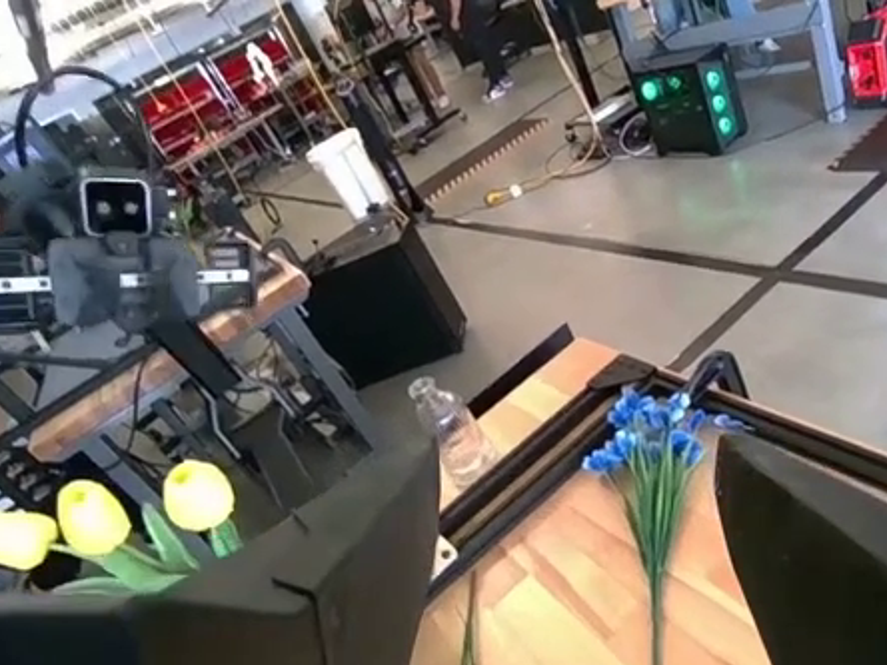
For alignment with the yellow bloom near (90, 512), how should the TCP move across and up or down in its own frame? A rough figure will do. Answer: 26 cm to the left, 16 cm down
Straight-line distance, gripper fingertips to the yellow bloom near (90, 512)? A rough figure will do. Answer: 38 cm
